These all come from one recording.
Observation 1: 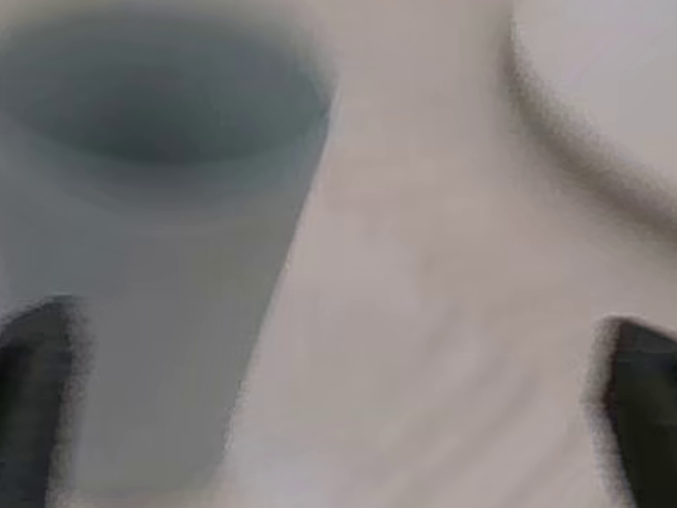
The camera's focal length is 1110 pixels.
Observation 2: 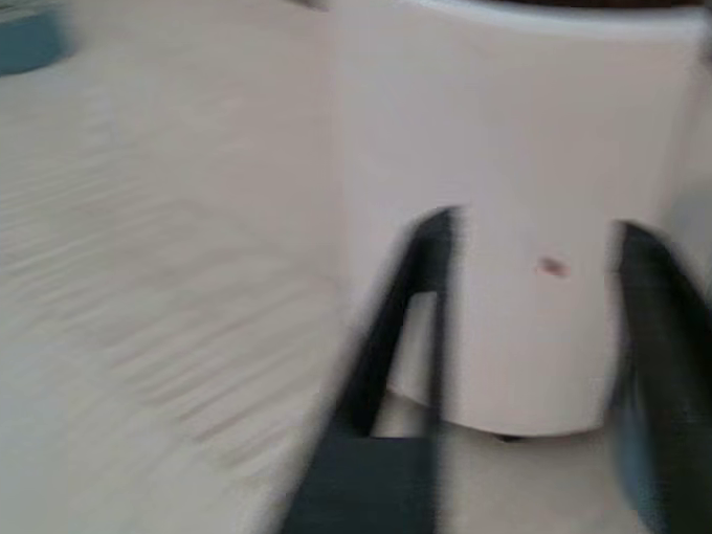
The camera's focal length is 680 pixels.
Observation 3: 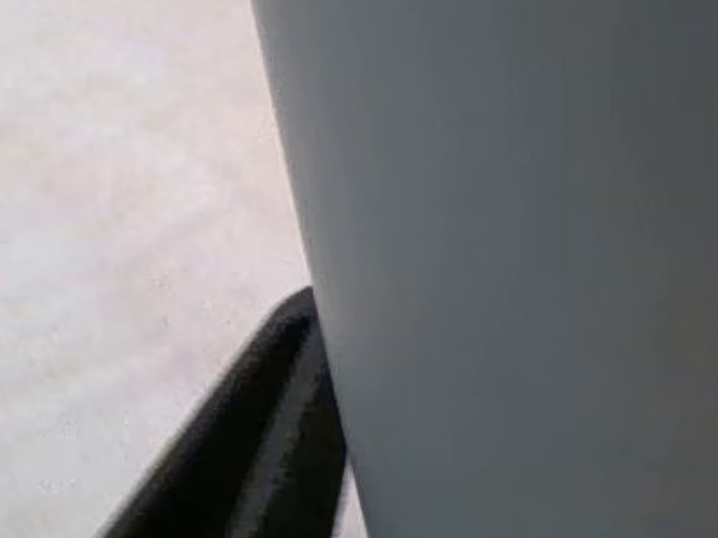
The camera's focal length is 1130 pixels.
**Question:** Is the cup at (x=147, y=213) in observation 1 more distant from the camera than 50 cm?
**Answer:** No

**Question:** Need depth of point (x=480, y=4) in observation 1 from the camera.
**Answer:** 51.2 cm

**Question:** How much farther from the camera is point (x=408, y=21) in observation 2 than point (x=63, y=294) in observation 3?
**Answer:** 6.2 cm

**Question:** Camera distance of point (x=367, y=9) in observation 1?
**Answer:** 49.1 cm

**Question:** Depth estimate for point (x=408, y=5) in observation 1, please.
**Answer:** 50.0 cm

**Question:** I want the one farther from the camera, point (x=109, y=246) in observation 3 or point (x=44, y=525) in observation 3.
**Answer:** Point (x=109, y=246) in observation 3

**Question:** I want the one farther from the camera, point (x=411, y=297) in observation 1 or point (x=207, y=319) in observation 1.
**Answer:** Point (x=411, y=297) in observation 1

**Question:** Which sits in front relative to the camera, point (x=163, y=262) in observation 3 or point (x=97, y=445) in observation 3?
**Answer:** Point (x=97, y=445) in observation 3

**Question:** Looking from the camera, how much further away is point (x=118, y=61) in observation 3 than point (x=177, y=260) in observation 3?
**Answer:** 3.8 cm

